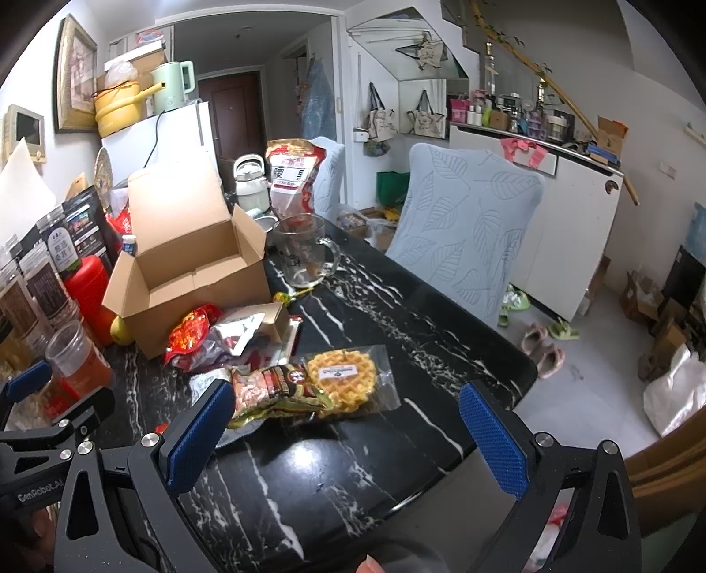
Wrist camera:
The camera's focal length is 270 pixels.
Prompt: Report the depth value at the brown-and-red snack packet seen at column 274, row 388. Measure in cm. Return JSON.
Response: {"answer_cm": 23.7}

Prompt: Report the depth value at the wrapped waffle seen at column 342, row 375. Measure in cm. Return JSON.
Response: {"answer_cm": 28.3}

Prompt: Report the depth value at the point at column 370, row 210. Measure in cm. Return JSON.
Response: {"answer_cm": 241.2}

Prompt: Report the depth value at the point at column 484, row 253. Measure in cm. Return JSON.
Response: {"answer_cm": 65.8}

